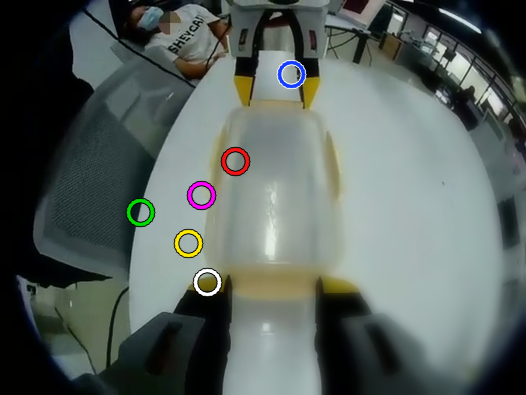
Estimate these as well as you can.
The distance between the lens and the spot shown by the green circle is 220 mm.
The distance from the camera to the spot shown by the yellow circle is 204 mm.
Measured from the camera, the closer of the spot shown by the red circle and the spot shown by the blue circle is the spot shown by the red circle.
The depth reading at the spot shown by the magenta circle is 229 mm.
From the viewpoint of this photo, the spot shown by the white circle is 91 mm away.
